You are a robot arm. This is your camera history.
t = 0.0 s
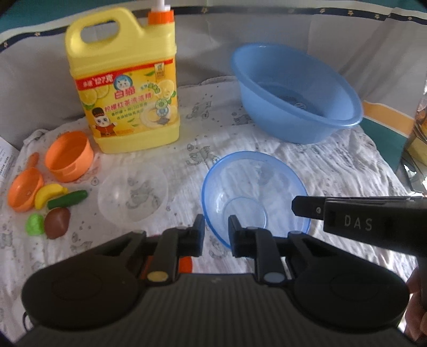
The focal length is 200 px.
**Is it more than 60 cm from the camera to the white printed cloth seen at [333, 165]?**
no

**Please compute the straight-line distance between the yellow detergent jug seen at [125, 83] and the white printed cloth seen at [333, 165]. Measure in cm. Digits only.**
35.4

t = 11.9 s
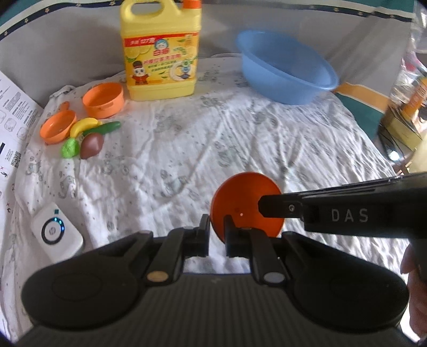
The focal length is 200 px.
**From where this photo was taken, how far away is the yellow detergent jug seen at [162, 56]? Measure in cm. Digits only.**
31.3

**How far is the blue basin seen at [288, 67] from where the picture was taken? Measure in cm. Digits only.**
51.5

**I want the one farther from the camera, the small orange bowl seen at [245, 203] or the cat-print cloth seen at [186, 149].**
cat-print cloth

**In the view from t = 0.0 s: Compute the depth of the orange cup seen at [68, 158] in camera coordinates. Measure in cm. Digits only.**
28.0

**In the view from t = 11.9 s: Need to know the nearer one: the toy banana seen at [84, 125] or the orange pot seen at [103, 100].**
toy banana

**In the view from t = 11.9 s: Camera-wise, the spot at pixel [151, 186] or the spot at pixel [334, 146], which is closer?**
spot at pixel [151, 186]

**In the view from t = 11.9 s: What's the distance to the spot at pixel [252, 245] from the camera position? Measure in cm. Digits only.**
8.6

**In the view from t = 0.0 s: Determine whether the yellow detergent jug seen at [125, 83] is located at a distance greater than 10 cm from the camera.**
yes

